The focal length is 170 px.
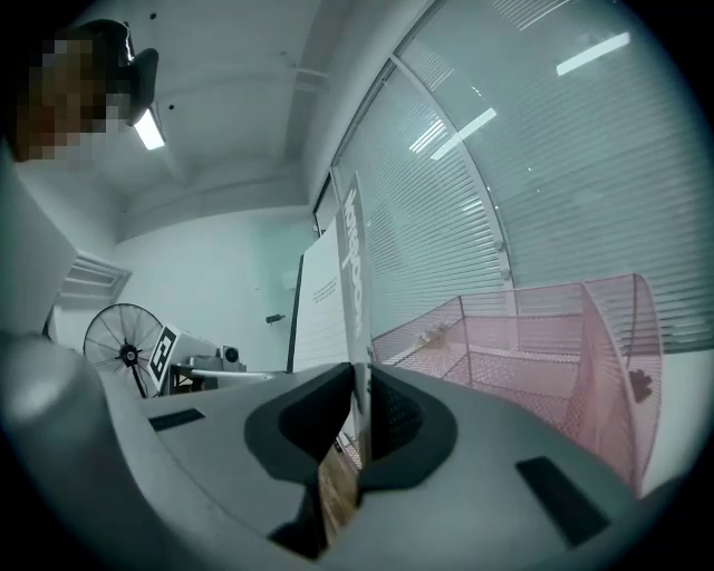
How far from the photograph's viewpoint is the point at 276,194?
2.143 m

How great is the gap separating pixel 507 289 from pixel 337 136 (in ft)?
5.289

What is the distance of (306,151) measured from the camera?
198.0 cm

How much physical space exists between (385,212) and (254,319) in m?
1.870

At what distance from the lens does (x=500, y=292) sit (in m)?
0.479

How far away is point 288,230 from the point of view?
213.1cm

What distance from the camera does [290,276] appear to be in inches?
81.03

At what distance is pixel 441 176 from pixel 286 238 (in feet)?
6.561

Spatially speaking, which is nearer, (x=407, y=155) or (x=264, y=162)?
(x=407, y=155)

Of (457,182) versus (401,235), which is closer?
(457,182)

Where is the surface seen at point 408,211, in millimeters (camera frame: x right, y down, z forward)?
(257, -365, 812)

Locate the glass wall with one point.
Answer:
(524, 167)

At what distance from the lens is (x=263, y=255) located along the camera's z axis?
6.461 ft

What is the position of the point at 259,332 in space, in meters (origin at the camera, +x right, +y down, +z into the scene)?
(-1.201, 0.615, 1.824)

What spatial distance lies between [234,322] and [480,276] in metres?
2.331

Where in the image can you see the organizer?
(524, 346)

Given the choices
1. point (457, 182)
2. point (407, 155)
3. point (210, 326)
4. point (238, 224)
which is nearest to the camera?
point (457, 182)

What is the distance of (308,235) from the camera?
7.286 feet

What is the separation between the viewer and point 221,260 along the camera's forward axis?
1.769 meters
